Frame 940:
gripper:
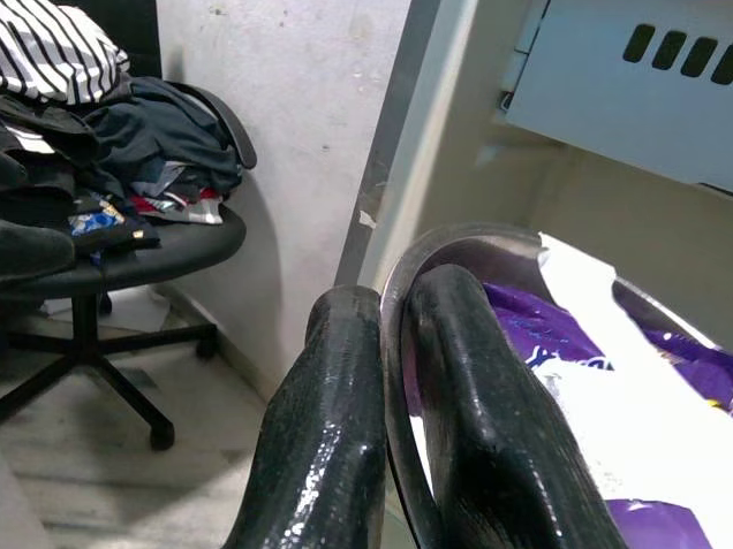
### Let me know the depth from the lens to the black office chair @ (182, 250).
85.1 centimeters

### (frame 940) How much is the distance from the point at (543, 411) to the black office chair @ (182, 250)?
87.3 centimeters

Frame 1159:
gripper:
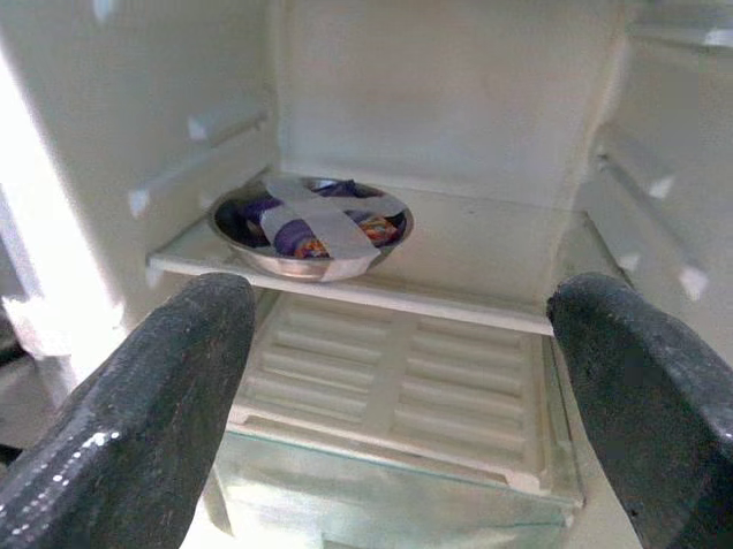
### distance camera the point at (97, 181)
29.3 centimeters

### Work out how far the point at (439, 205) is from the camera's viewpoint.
54.9 centimeters

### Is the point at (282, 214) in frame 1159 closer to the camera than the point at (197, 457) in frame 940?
Yes

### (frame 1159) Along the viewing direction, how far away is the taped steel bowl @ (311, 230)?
35.3 centimeters

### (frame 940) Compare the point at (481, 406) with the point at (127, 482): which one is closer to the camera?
The point at (481, 406)

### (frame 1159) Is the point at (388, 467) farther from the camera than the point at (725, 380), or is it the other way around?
The point at (388, 467)

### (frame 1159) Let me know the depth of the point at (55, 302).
28.4 centimeters

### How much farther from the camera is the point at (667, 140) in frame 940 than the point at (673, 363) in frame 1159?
21.2 centimeters

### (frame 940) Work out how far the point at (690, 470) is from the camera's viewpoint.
10.2 centimeters

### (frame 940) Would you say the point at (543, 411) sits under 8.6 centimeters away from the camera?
Yes

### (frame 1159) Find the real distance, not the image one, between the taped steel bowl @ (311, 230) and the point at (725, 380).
30.8 centimeters

